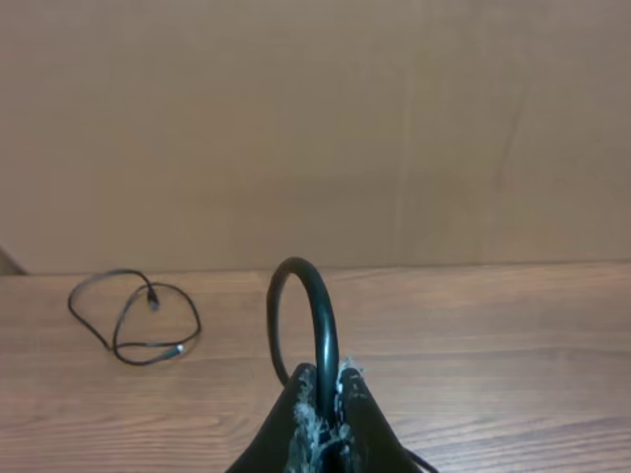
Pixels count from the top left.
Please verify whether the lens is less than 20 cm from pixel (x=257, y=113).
no
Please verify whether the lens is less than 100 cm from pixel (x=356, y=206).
yes
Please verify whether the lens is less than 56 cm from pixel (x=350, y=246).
no
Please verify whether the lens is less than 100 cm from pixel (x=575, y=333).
yes
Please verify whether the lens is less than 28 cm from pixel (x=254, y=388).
no
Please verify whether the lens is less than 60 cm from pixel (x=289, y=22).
yes
